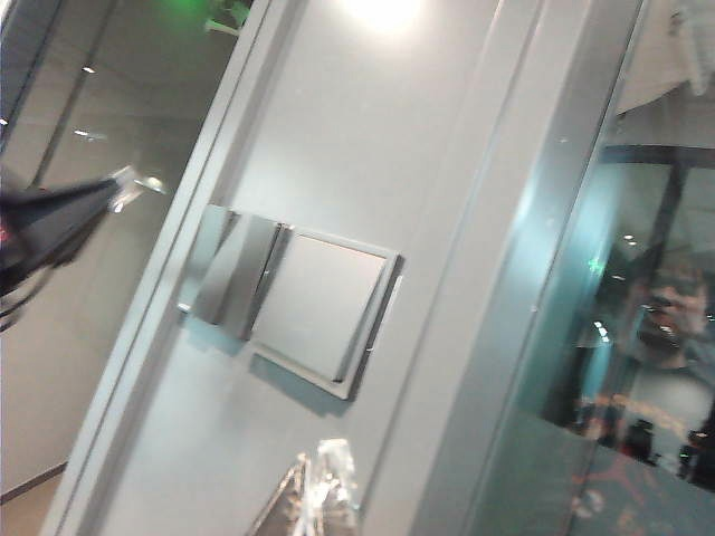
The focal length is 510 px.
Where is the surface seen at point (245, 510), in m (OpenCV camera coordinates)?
(-0.072, 0.149, 0.310)

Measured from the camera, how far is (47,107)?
3.288 ft

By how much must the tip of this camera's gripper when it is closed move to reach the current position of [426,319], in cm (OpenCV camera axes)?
(4.2, -0.9, 17.3)

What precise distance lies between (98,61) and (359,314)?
1.006m

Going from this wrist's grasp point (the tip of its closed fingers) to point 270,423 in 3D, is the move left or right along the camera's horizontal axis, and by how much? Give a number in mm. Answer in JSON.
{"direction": "left", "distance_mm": 48}

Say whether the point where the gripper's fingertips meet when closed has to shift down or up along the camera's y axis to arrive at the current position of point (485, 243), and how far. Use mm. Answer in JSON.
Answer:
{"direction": "up", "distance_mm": 49}

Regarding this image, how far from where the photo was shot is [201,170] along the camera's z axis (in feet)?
1.381

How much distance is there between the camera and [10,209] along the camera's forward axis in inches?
12.92

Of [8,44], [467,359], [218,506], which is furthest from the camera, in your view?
[8,44]

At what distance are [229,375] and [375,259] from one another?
13.5 cm

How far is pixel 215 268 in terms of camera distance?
14.88 inches

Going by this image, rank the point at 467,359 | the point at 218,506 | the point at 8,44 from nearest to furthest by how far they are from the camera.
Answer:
the point at 467,359, the point at 218,506, the point at 8,44

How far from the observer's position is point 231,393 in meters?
0.341

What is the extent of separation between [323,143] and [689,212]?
16.19 inches

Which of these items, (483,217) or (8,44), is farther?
(8,44)

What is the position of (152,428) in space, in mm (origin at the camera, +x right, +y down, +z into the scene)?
(-158, 121, 382)

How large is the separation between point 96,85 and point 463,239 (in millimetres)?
1019

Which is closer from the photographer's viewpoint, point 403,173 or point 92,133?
point 403,173

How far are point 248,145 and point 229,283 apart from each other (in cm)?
11.6

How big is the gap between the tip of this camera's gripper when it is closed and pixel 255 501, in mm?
242

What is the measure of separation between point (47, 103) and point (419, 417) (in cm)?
106.4

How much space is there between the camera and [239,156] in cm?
40.9

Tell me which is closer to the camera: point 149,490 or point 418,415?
point 418,415

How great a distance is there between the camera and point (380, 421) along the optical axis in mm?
269

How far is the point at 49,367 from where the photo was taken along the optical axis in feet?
3.895

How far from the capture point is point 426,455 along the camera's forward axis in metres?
0.249

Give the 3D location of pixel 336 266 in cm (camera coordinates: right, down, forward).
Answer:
(-1.7, 0.0, 31.2)
